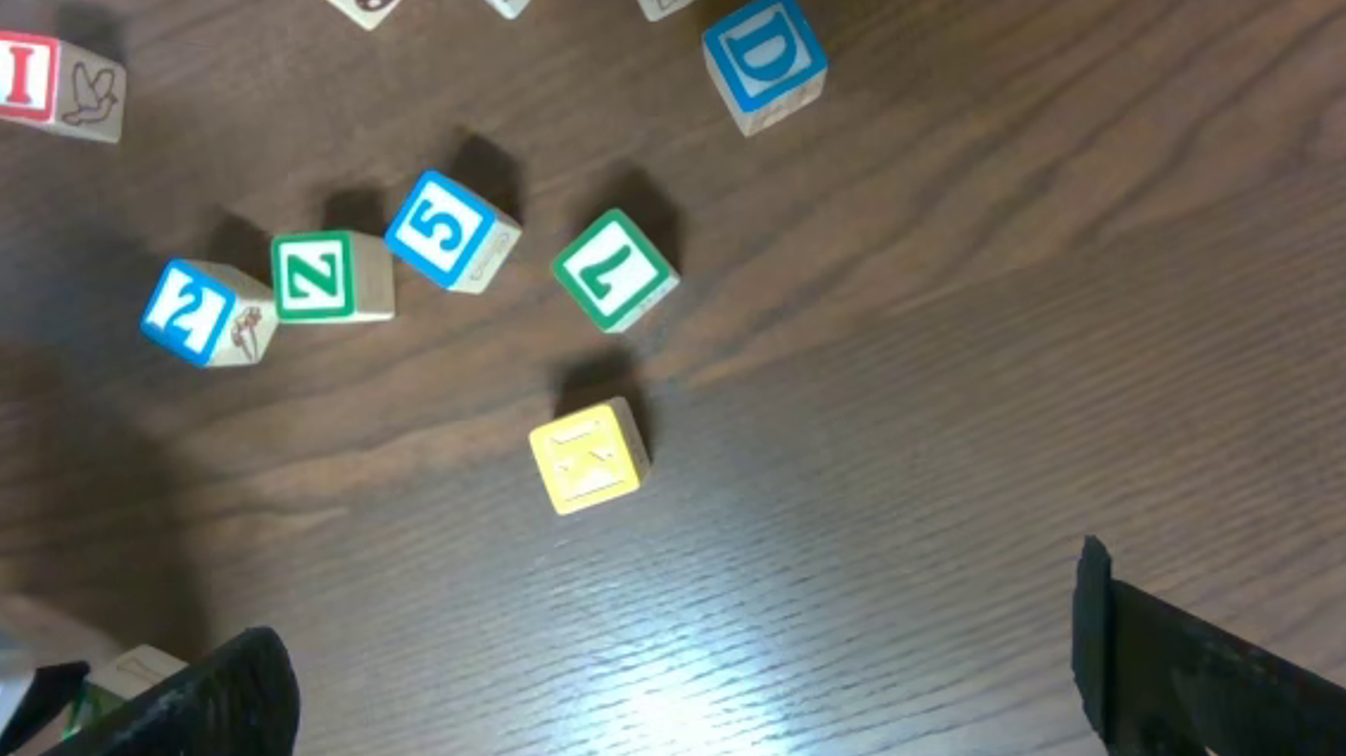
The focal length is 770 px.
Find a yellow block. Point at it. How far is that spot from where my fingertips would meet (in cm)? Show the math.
Where the fingertips would meet: pixel (658, 672), depth ≈ 9.5 cm
Yellow block: pixel (586, 448), depth ≈ 25.8 cm
Ahead = object depth − fingertip depth = 25.8 − 9.5 = 16.3 cm
Right of the fingertips ≈ -2.5 cm
Down from the fingertips ≈ -1.5 cm
Distance = √(ahead² + right² + down²) = √(16.3² + (-2.5)² + (-1.5)²) = 16.6 cm
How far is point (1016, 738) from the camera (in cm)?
27.9
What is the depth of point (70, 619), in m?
0.320
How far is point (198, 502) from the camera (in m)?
0.310
